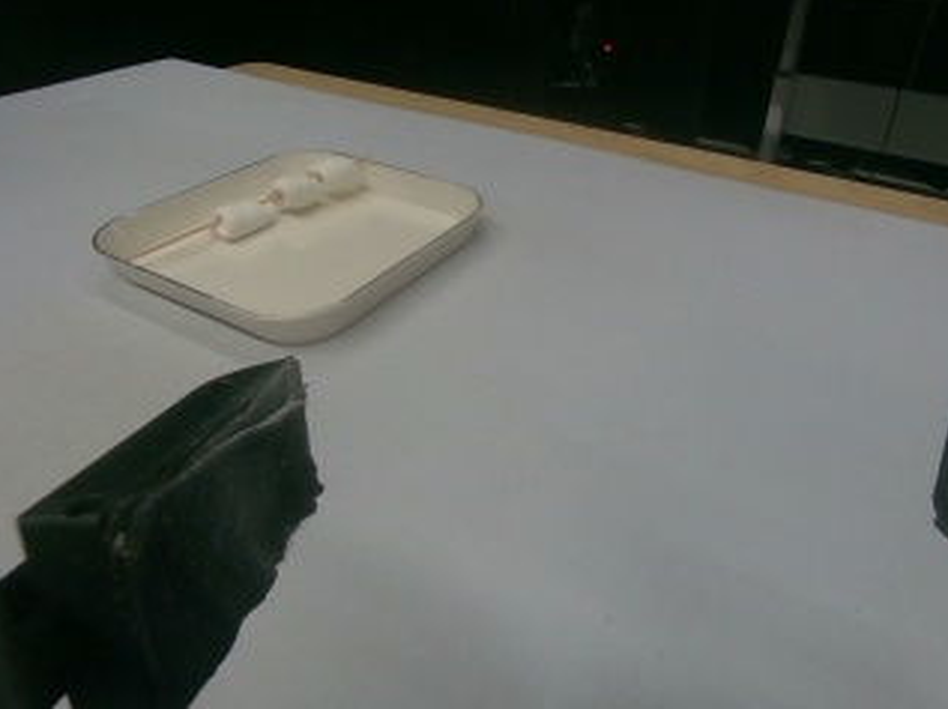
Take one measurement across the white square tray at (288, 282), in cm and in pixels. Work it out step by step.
Actual span: about 15.7 cm
Edges: (169, 297), (453, 186)
Span in pixels = sqrt((453 - 169)^2 + (297 - 186)^2) = 305 px
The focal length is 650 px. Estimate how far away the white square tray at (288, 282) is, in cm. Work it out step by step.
Distance = focal length * actual span / span in pixels = 650 * 15.7 / 305 = 33.5 cm
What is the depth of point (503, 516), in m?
0.206
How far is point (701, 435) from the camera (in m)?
0.238
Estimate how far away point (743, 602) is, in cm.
18.4
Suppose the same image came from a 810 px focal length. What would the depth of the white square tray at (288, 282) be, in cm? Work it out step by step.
Distance = focal length * actual span / span in pixels = 810 * 15.7 / 305 = 41.7 cm
